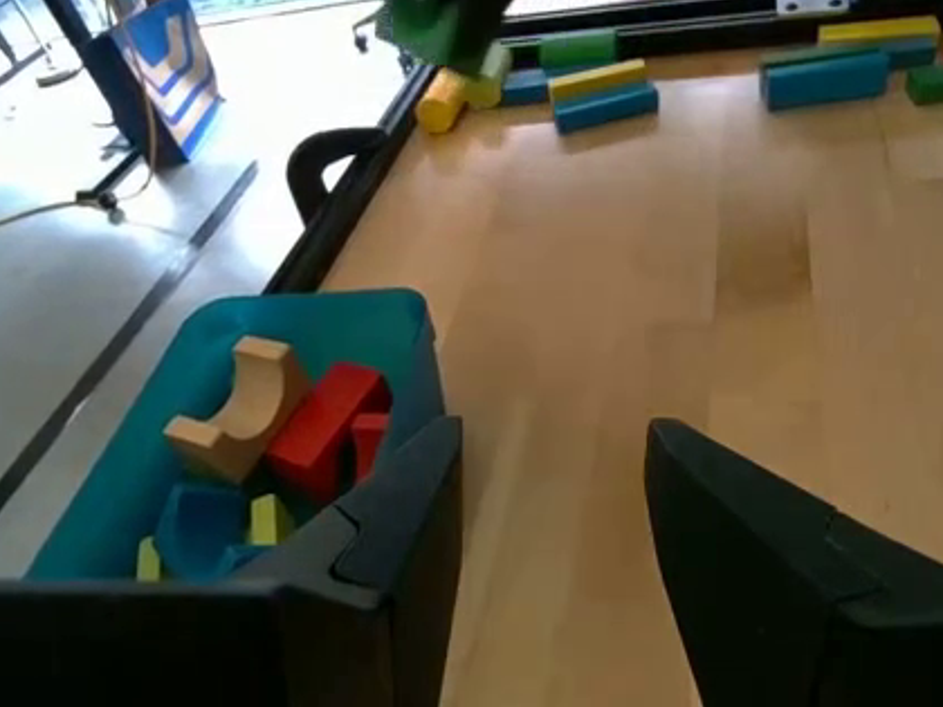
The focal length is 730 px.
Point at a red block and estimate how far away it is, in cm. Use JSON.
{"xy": [353, 391], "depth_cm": 33.8}
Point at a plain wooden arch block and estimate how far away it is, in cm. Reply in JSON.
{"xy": [223, 445], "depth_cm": 30.2}
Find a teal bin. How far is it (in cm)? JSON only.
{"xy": [353, 326], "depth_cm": 35.1}
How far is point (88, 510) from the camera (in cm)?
28.9
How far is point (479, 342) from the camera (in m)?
0.393
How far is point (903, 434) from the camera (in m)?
0.299
